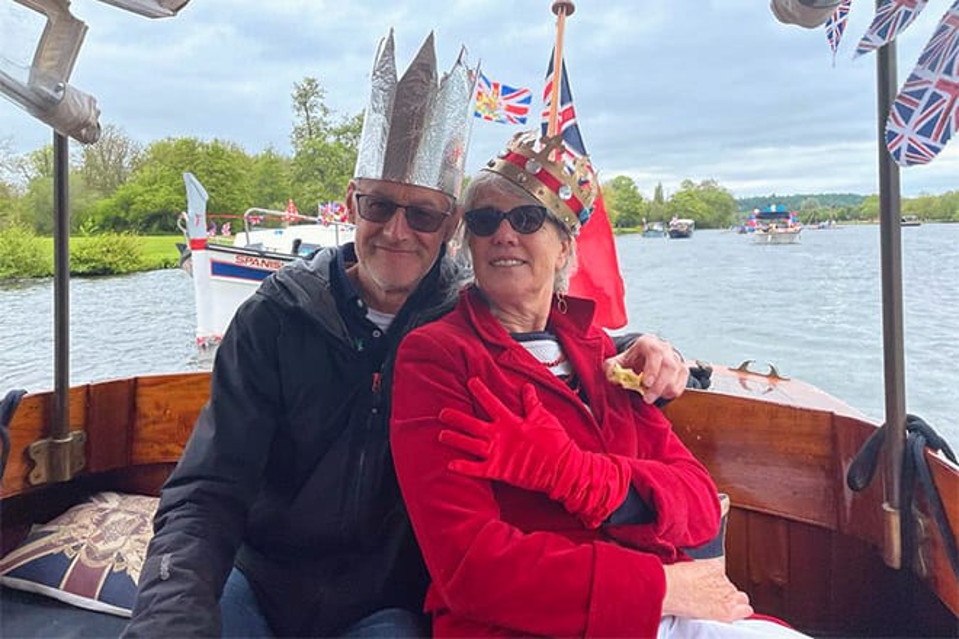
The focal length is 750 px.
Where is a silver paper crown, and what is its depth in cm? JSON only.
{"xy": [417, 121], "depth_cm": 123.8}
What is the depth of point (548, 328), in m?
1.176
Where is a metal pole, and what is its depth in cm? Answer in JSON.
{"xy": [889, 310], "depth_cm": 113.7}
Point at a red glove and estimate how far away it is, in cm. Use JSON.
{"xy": [535, 455], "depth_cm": 94.6}
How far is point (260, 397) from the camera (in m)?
1.092
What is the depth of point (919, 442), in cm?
112.7
